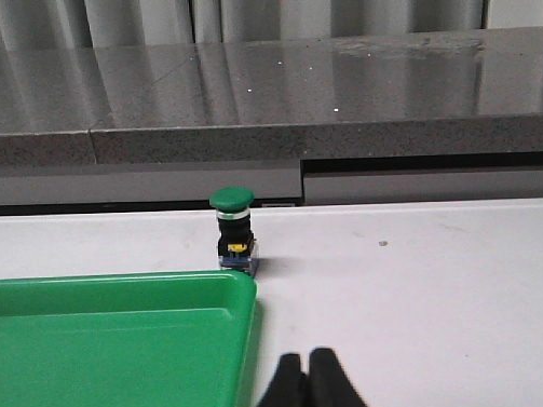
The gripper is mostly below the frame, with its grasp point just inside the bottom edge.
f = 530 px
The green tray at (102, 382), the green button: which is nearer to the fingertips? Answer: green tray
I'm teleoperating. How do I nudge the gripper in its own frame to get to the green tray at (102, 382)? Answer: 14.4 cm to the left / 14.8 cm down / 21.6 cm forward
